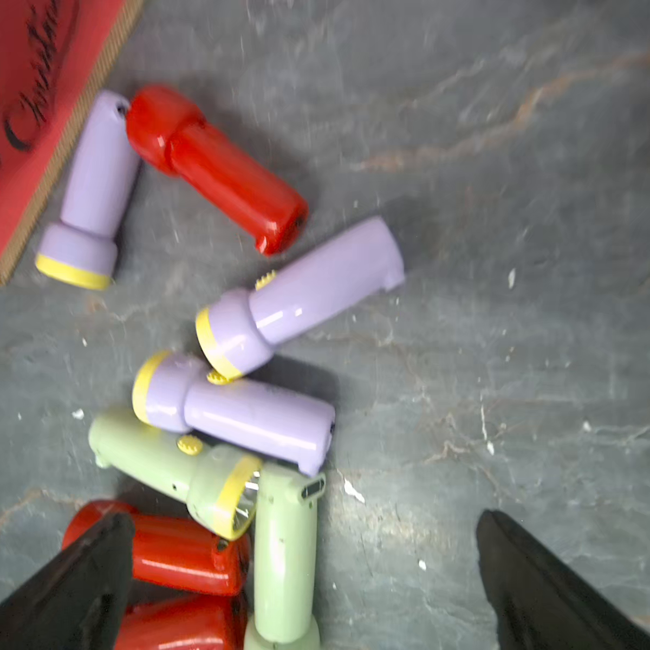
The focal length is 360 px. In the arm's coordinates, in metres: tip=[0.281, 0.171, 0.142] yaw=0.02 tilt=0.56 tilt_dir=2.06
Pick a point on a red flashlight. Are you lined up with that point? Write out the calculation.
Red flashlight: at (182, 558)
Where the gripper would land: (369, 419)
Gap right in the picture ≈ -0.113 m
Gap up in the picture ≈ -0.083 m
Picture right, in the arm's axes = (cos(yaw), sin(yaw)) = (cos(0.02), sin(0.02)) = (1.000, 0.020)
Picture up, in the arm's axes = (-sin(yaw), cos(yaw)) = (-0.020, 1.000)
Move = gap right * picture right + gap up * picture up = -0.113 * (1.000, 0.020) + (-0.083) * (-0.020, 1.000) = (-0.111, -0.085) m
Target = tip + move = (0.281, 0.171) + (-0.111, -0.085) = (0.170, 0.086) m
Length of the move = sqrt((-0.111)^2 + (-0.085)^2) = 0.140 m
Lined up (within 0.02 m)? 0.140 >= 0.02, so no
